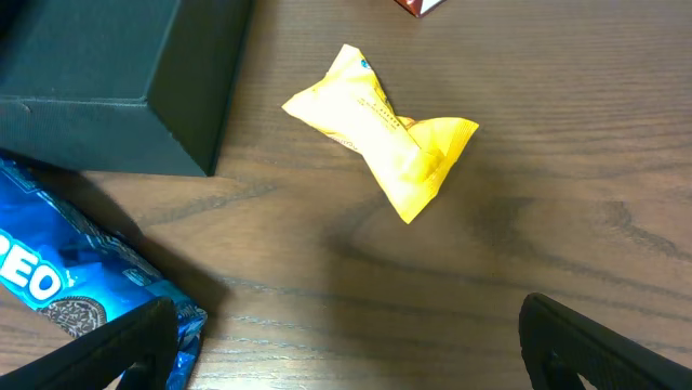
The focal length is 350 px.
<question>To start with the rightmost of the two items in the image, which should the arm pick up, the yellow wrapper near 385,129 or the blue Oreo packet near 65,283?</question>
<answer>The yellow wrapper</answer>
<question>Using only one horizontal arrow key, which one, right or left, walks a crosshair from the yellow wrapper near 385,129 onto the blue Oreo packet near 65,283?</question>
<answer>Left</answer>
